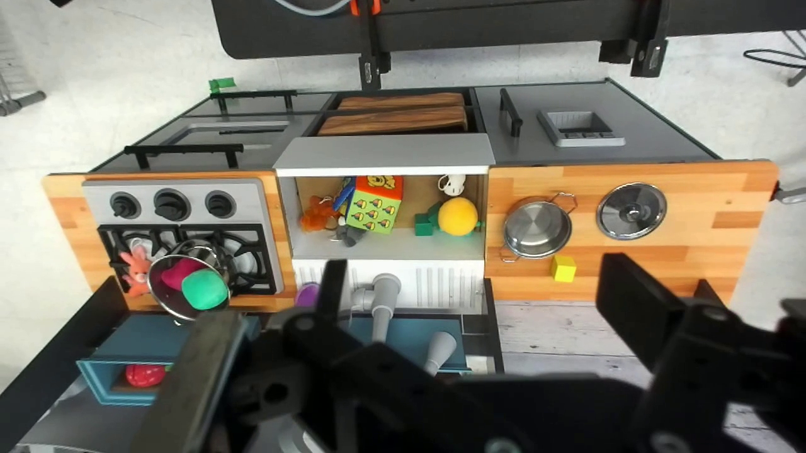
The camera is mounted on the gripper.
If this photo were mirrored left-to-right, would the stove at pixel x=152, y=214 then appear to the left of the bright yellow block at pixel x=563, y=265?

No

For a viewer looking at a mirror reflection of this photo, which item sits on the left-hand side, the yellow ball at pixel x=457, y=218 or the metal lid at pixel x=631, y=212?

The metal lid

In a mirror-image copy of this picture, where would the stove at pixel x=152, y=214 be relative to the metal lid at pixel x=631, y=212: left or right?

Right

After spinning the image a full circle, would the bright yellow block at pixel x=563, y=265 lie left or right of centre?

Right

